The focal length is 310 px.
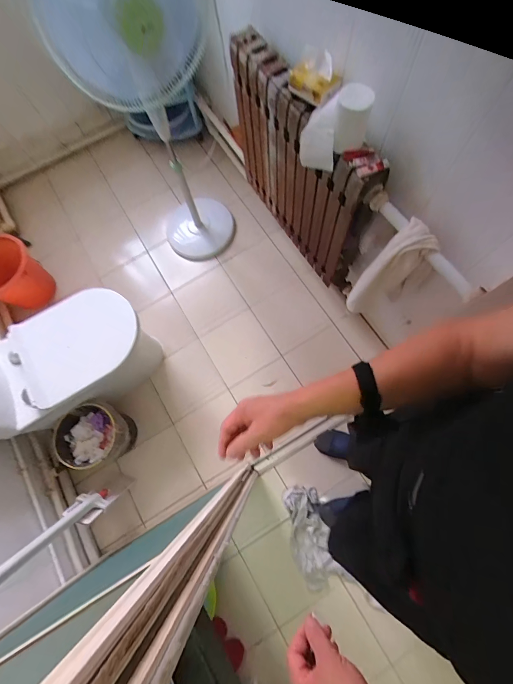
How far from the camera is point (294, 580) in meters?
1.210

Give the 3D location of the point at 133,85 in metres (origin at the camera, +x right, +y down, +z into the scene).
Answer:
(-0.395, -0.819, 0.987)

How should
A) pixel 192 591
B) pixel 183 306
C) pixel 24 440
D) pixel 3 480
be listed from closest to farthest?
pixel 192 591
pixel 3 480
pixel 24 440
pixel 183 306

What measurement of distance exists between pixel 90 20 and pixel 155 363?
49.05 inches

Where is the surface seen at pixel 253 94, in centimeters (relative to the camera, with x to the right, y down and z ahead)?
(-0.9, -81.2, 101.4)

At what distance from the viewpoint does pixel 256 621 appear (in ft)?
3.871

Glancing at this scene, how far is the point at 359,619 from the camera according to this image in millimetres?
1144

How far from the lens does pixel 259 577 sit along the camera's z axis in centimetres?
123.3

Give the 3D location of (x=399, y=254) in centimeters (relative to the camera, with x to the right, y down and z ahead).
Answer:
(39.0, -23.9, 84.3)

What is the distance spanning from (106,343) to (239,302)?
26.80 inches

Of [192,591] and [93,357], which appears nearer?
[192,591]

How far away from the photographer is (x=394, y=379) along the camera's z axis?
445 millimetres

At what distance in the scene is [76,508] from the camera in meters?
1.074

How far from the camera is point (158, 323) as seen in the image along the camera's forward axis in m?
1.603

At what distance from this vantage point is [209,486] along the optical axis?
1.346m

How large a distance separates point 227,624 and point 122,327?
3.950ft

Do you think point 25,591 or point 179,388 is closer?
point 25,591

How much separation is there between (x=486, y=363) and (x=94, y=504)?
1.267 m

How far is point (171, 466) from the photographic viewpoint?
136.3 centimetres

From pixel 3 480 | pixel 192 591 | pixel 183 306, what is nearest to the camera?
pixel 192 591

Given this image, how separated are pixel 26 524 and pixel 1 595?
0.186 metres

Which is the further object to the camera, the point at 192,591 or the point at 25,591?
the point at 25,591

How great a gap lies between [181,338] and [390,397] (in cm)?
131.6
